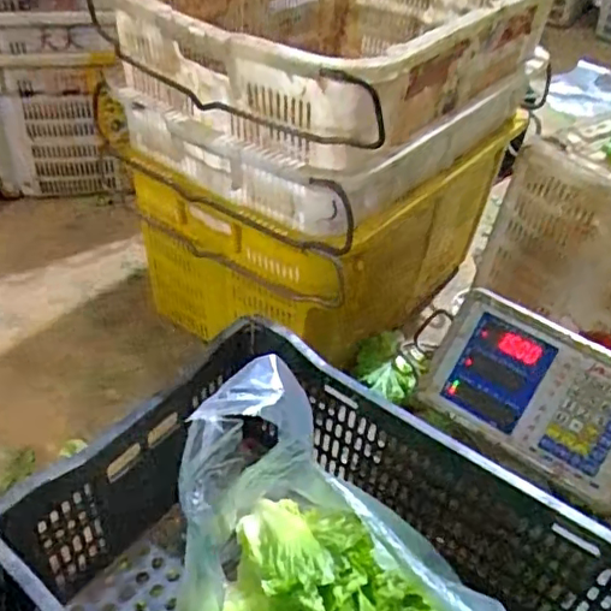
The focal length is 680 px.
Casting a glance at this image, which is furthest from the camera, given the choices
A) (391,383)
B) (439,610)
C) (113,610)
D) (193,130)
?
(391,383)

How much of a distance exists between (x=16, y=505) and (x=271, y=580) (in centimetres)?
25.6

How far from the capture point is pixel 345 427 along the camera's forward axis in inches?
32.62

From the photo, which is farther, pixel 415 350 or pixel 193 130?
pixel 415 350

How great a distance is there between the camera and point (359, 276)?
3.369 feet

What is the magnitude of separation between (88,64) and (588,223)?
1.001 m

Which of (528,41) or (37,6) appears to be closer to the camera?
(528,41)

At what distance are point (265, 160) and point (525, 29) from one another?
0.507 metres

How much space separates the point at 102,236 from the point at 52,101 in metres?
0.307

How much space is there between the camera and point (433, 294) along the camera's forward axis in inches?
55.35

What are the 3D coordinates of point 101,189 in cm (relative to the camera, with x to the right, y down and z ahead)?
(-47.4, -27.0, 156.4)

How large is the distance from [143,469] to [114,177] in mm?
948

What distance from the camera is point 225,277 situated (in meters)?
1.074

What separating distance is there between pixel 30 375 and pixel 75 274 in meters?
0.259

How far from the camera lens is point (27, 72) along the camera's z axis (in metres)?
1.341

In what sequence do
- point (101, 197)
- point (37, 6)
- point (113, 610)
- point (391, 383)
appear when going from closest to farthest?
1. point (113, 610)
2. point (391, 383)
3. point (37, 6)
4. point (101, 197)

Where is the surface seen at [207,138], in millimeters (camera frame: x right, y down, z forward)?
(-136, -231, 938)

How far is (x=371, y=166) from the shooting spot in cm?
84.4

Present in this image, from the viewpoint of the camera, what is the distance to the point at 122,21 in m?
0.899

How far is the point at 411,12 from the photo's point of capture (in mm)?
1340

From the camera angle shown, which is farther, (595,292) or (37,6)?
(37,6)

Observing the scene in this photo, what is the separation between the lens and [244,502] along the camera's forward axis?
73.6cm

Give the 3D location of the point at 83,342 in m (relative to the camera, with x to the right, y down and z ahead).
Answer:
(-0.428, 0.071, 1.294)
